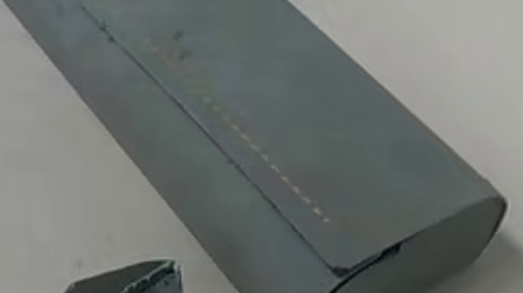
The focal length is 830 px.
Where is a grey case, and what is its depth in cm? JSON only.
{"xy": [334, 209], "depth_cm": 15.6}
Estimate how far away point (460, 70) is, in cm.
23.0
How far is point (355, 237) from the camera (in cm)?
15.2
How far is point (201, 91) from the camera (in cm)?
17.5
